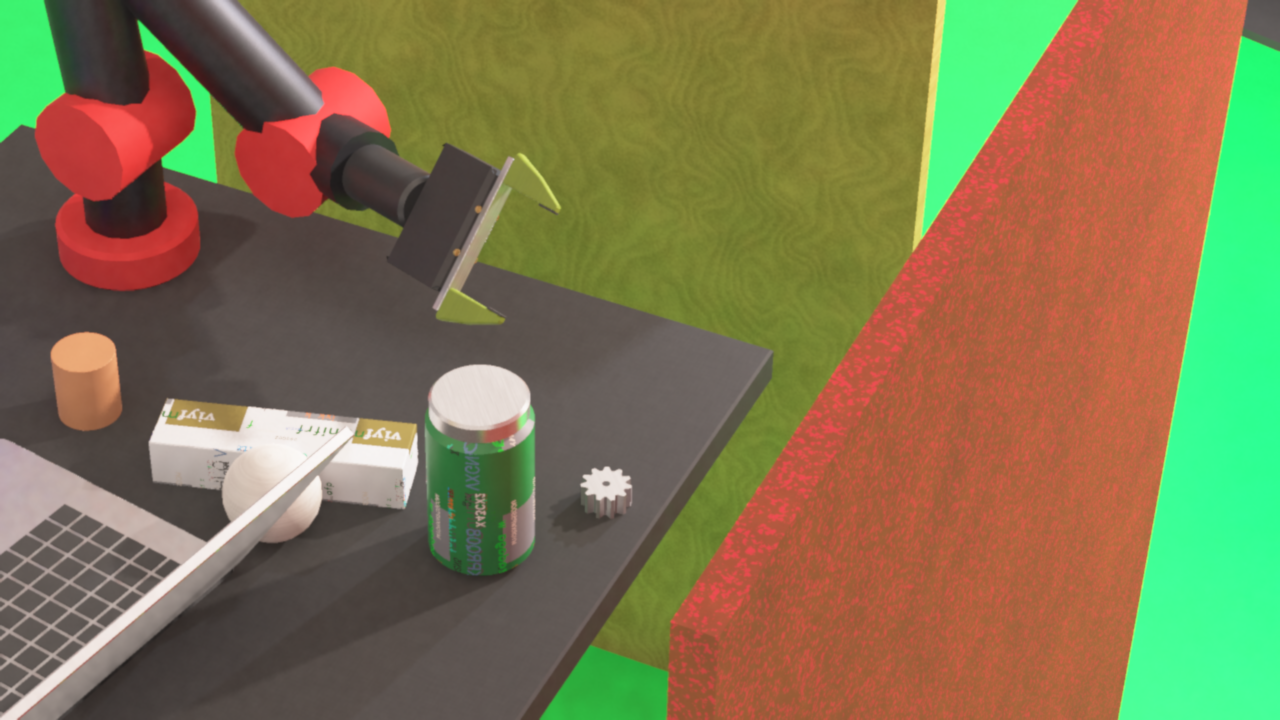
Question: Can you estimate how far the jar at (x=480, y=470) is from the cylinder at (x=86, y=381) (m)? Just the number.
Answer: 0.32

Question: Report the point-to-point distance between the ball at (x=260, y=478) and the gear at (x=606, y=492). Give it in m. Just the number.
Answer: 0.24

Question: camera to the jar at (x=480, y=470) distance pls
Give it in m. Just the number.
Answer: 1.89

